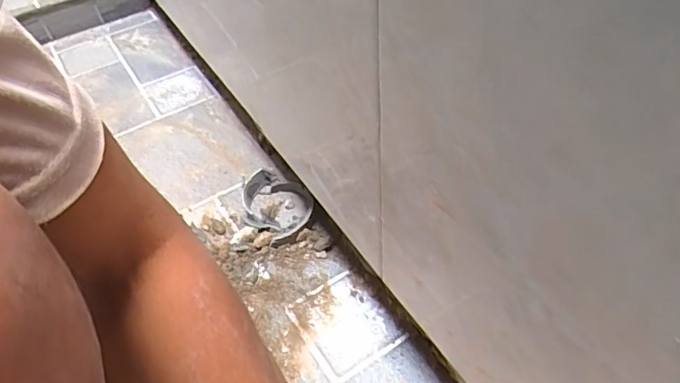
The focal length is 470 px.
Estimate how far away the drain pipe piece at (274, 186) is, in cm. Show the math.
Edges: (242, 184), (310, 216)
True size ≈ 9.5 cm
Size in pixels = √((310 - 242)² + (216 - 184)²) = 75 px
Distance = focal length · true size / size in pixels = 470 · 9.5 / 75 = 59.5 cm
